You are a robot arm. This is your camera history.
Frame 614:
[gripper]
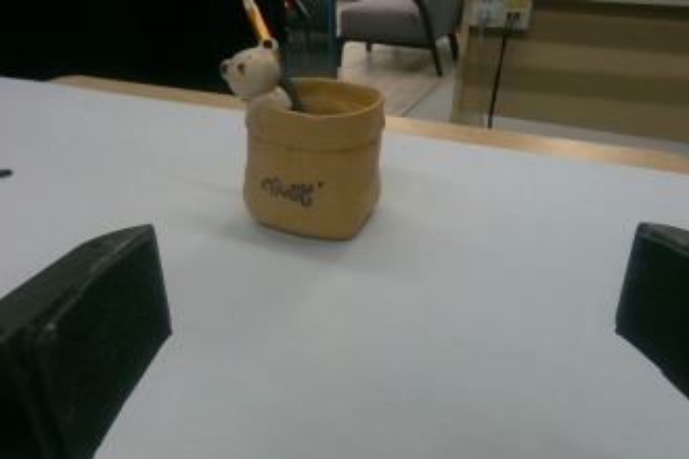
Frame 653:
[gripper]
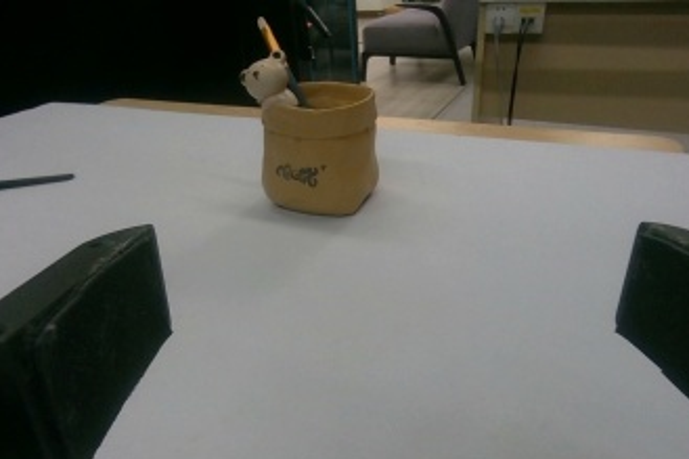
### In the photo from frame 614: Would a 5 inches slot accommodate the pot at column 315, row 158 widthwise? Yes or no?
Yes

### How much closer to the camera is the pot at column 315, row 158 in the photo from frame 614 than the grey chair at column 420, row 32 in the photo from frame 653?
116.2 inches

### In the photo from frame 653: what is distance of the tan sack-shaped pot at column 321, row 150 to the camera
11.6 inches

